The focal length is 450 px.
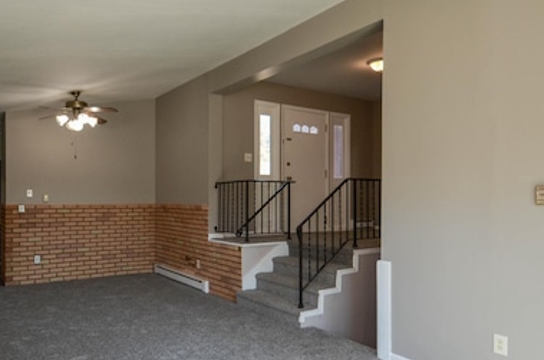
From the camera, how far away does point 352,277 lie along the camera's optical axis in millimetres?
4728

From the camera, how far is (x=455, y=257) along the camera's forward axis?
305cm

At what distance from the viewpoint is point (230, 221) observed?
20.5 feet

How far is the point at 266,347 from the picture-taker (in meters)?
3.66

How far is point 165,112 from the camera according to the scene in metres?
7.17

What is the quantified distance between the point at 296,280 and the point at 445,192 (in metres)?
2.26

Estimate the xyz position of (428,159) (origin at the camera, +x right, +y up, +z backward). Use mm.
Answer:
(1071, 128, -3249)

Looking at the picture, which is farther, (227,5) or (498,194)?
(227,5)

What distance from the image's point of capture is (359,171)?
804 cm

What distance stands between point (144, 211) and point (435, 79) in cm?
542

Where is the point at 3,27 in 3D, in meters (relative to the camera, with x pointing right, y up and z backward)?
(-2.05, 1.15, -3.33)

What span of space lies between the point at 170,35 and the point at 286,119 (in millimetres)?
3184

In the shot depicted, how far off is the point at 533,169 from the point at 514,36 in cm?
80

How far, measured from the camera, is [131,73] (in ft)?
17.5

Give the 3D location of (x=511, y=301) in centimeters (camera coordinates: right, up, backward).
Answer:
(141, -74, -277)

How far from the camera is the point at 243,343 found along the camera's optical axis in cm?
376

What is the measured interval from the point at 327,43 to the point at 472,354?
272 cm

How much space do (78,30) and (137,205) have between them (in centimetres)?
410

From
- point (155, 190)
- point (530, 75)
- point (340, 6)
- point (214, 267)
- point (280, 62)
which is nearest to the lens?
point (530, 75)

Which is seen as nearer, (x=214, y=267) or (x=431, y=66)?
(x=431, y=66)

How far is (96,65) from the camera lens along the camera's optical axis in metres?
4.68

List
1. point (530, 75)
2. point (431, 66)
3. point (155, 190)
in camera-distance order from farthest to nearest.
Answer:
point (155, 190) > point (431, 66) > point (530, 75)

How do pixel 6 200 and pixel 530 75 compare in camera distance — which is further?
pixel 6 200
